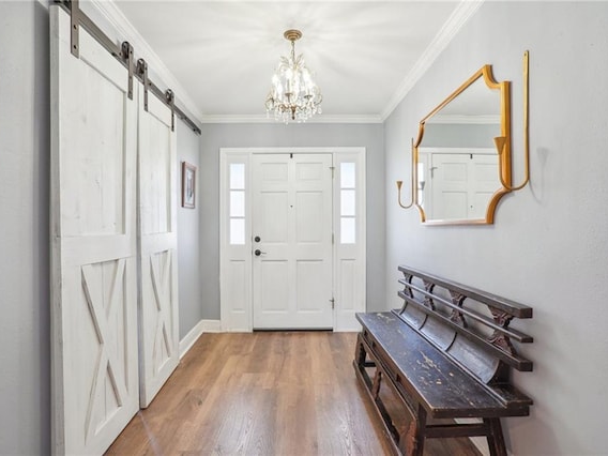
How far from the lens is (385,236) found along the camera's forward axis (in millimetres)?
3777

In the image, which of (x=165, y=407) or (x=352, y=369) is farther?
(x=352, y=369)

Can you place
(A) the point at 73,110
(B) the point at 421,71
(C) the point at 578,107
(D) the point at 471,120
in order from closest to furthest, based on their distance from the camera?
1. (C) the point at 578,107
2. (A) the point at 73,110
3. (D) the point at 471,120
4. (B) the point at 421,71

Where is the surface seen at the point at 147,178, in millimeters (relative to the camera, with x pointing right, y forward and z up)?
(-1088, 2266, 344)

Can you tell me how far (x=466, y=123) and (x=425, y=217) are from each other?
82 cm

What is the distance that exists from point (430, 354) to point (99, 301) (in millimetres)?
1844

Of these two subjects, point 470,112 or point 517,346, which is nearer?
point 517,346

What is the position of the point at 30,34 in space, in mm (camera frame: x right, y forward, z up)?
(-1130, 1340, 797)

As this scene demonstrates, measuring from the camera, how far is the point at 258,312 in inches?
151

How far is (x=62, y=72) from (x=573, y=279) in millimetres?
2225

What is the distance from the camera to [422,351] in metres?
1.98

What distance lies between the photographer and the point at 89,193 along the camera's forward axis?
1.63 m

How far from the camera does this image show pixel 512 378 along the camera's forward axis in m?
1.55

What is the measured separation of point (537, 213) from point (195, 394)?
240 centimetres

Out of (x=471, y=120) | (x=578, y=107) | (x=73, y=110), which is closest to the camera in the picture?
(x=578, y=107)

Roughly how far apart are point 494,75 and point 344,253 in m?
2.44

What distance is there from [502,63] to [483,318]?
125 centimetres

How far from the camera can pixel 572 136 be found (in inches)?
48.5

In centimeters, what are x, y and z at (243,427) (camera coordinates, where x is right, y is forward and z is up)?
(-37, 201, -122)

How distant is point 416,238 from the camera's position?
282cm

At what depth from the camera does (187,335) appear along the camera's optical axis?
332 cm

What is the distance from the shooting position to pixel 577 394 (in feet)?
3.98

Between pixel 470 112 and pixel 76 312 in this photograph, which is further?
pixel 470 112
